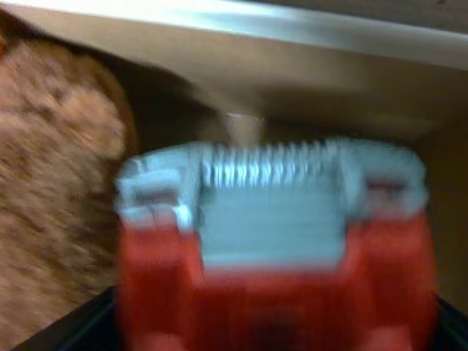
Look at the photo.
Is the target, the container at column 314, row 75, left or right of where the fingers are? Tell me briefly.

Right, no doubt.

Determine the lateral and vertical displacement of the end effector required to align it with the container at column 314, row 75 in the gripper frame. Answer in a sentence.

The gripper should go 12 millimeters to the right and 50 millimeters up.

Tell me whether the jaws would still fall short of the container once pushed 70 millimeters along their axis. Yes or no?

No

